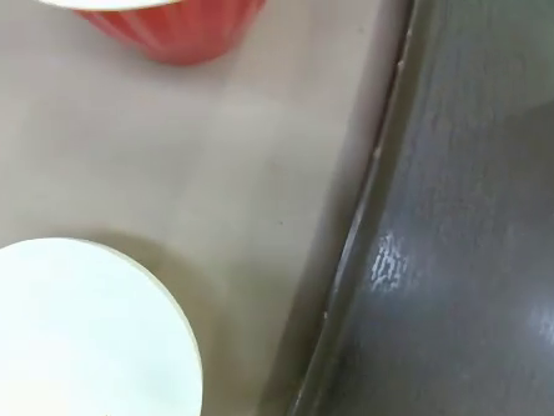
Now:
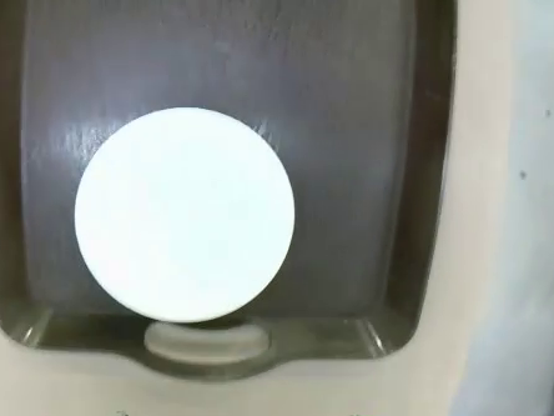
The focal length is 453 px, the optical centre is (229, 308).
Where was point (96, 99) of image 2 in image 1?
[475, 240]
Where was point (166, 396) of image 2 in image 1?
out of view
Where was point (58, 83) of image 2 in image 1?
[438, 199]
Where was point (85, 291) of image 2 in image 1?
out of view
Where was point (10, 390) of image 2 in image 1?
out of view
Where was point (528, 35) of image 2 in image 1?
out of view
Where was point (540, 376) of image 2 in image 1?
out of view
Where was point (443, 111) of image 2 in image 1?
out of view
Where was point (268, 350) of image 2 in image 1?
out of view
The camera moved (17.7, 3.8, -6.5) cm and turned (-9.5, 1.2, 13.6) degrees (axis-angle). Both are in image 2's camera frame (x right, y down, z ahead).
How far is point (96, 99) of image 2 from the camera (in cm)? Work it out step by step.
Same point in image 1: (475, 240)
Lens distortion: too large to triangulate
Depth by eye ≈ 24.6 cm
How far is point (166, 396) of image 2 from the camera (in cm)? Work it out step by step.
Same point in image 1: out of view, so can't triangulate
Depth by eye ≈ 33.3 cm
